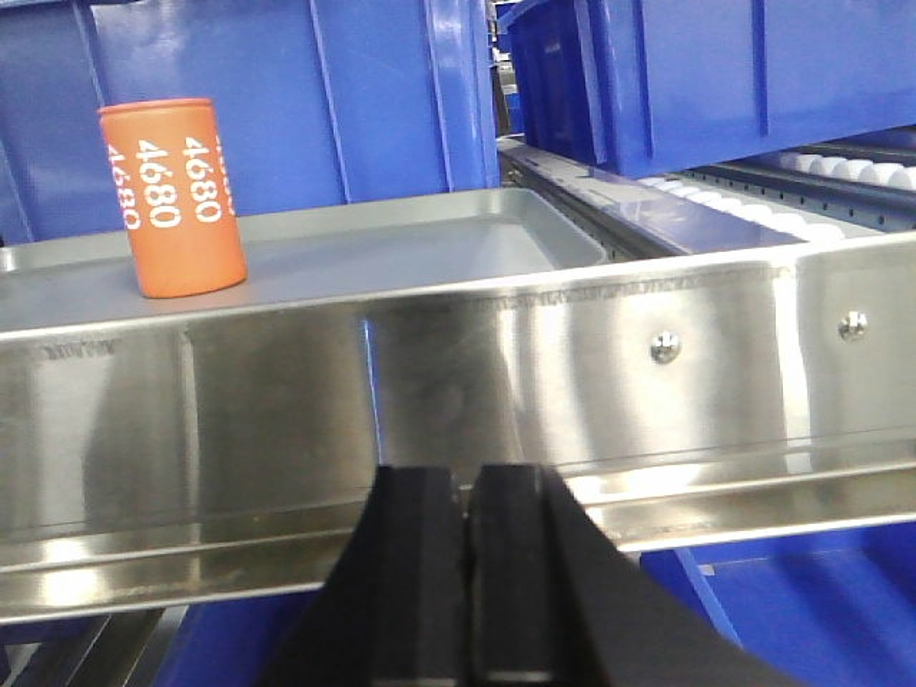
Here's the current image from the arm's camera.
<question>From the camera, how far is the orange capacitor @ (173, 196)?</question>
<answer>It's roughly 29.7 cm from the lens.</answer>
